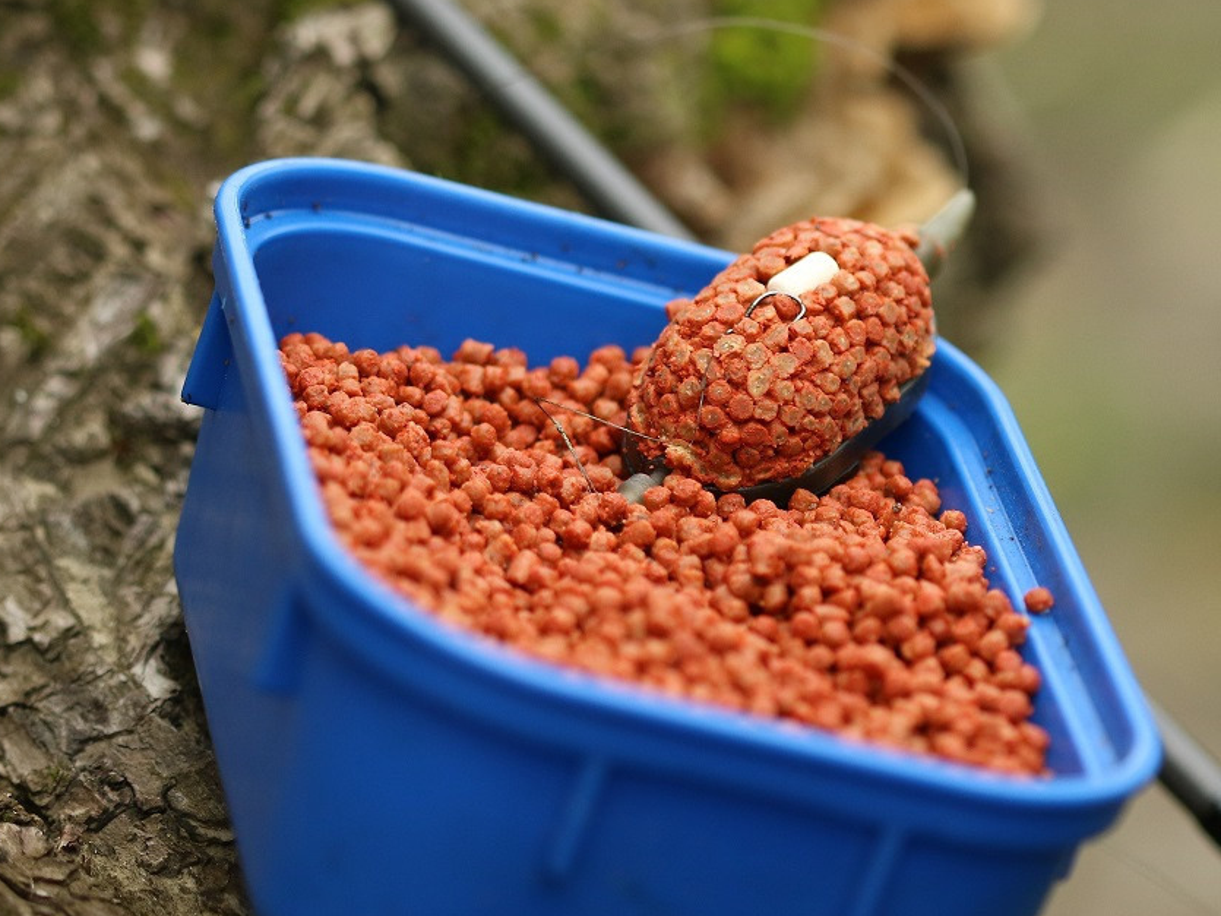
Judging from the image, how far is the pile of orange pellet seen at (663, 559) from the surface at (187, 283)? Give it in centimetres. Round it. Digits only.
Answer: 13
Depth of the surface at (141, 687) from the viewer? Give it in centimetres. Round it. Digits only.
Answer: 32
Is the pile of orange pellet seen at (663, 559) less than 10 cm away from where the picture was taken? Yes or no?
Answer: no
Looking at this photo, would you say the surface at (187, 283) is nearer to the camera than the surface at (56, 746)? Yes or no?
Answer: no
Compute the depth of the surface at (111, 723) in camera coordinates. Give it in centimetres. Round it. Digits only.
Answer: 31
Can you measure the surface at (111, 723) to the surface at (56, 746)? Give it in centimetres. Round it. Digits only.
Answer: 1
